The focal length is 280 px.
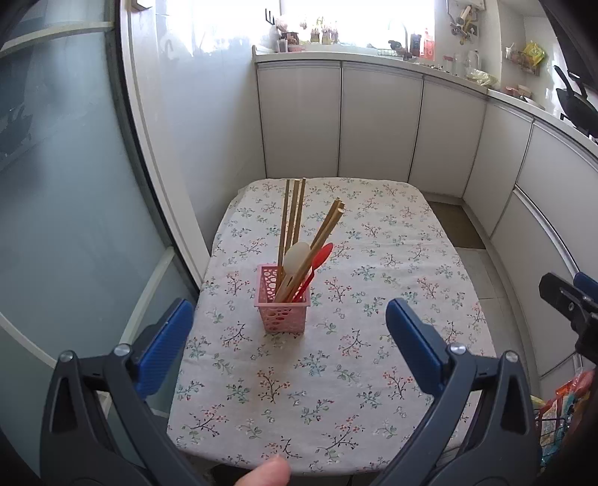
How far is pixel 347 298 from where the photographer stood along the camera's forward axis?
1.360ft

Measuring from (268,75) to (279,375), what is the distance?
3.706ft

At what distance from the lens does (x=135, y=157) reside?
9.78 inches

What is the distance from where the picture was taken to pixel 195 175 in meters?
0.590

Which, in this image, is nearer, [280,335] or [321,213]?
[280,335]

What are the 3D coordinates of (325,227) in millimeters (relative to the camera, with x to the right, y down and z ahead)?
(50, -11, 308)

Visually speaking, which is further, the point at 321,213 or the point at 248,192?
the point at 248,192

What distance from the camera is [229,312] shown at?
0.396m

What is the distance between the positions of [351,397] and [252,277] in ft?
0.964

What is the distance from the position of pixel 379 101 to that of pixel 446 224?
2.387 feet

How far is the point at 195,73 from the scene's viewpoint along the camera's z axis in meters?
0.479

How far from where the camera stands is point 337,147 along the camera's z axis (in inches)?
42.50

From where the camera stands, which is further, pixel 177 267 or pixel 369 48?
pixel 369 48

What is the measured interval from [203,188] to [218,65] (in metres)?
0.420

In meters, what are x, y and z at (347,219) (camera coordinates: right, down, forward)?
(0.155, -0.041, 0.598)

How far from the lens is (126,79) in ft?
0.582

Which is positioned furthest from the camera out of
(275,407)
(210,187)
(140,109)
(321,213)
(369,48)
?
(369,48)

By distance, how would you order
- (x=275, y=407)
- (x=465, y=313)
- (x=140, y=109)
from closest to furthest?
(x=140, y=109) < (x=275, y=407) < (x=465, y=313)

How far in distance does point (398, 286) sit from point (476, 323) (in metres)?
0.203

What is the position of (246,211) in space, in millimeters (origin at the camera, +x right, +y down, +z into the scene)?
(-116, -64, 625)

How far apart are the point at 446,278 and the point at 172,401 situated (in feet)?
1.927

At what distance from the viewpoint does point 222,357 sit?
0.332 meters

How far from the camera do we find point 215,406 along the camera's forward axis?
0.264m
